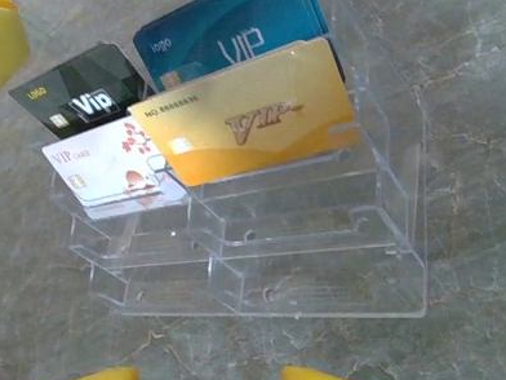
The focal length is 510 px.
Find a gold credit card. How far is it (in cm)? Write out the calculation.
Position in the image: (274, 109)
Edge pixels: (161, 151), (344, 86)
Size in pixels = √((344 − 161)² + (151 − 86)²) = 194 px
True size ≈ 8.6 cm
Distance = focal length × true size ÷ size in pixels = 510 × 8.6 ÷ 194 = 22.6 cm
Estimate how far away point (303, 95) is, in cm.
20.3
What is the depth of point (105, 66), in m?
0.251
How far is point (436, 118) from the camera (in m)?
0.247
